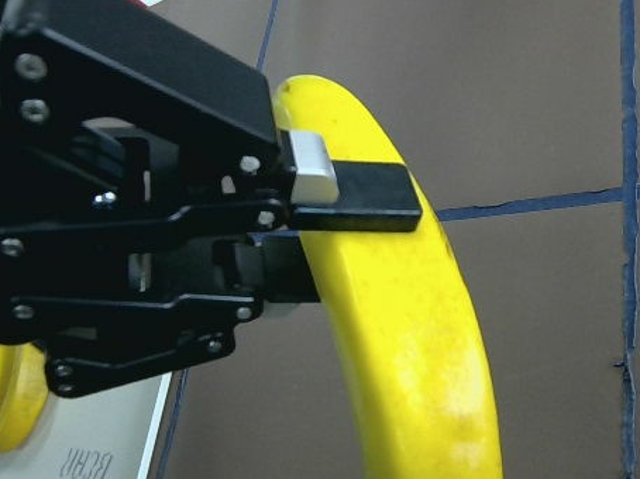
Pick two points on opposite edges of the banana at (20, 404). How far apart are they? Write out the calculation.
True size ≈ 4.3 cm
Edges: (3, 398), (40, 412)
Size in pixels = √((40 − 3)² + (412 − 398)²) = 40 px
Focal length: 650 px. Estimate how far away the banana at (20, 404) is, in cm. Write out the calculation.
Distance = focal length × true size / size in pixels = 650 × 4.3 / 40 = 69.9 cm
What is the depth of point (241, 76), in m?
0.172
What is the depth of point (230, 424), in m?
0.551
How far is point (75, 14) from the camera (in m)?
0.142
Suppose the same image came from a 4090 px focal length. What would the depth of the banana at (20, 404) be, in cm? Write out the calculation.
Distance = focal length × true size / size in pixels = 4090 × 4.3 / 40 = 439.7 cm
